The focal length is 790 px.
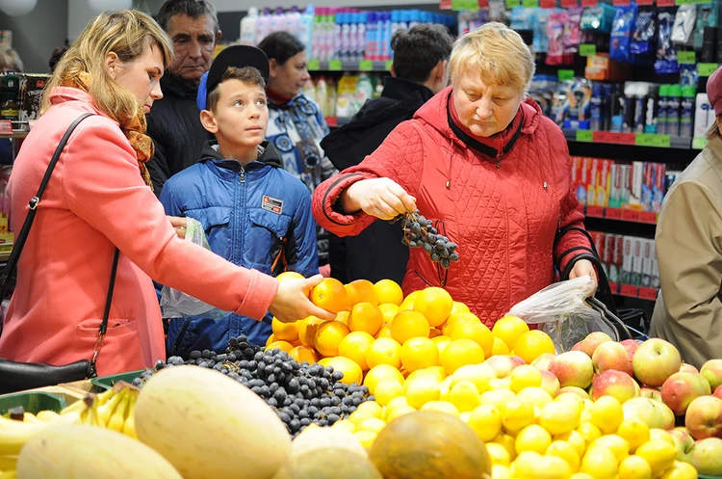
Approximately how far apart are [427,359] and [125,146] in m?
0.93

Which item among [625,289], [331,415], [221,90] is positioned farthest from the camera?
[625,289]

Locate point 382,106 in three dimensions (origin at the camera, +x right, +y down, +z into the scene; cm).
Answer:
(10, -62, 365)

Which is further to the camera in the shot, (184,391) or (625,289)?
(625,289)

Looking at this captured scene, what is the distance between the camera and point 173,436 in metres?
1.12

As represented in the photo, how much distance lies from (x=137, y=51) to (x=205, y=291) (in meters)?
0.70

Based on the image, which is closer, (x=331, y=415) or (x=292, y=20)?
(x=331, y=415)

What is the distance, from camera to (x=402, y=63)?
3.74 meters

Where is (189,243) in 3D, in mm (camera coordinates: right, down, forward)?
(-441, 10, 2020)

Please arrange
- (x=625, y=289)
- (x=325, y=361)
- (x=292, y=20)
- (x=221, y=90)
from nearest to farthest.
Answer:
(x=325, y=361) < (x=221, y=90) < (x=625, y=289) < (x=292, y=20)

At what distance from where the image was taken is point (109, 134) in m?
1.96

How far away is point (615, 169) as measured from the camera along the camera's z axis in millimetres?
4758

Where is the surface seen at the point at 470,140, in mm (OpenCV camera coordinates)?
(354, -321, 2547)

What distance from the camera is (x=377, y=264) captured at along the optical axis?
368 cm

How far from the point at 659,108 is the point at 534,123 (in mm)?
2107

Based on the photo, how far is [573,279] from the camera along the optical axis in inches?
93.9

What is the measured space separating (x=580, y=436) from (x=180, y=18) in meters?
2.90

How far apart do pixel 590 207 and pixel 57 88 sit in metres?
3.52

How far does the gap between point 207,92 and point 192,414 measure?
1976 millimetres

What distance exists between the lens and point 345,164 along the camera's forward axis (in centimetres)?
364

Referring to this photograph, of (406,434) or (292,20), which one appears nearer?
(406,434)

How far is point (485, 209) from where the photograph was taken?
8.22ft

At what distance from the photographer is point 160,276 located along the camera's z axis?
1.98 meters
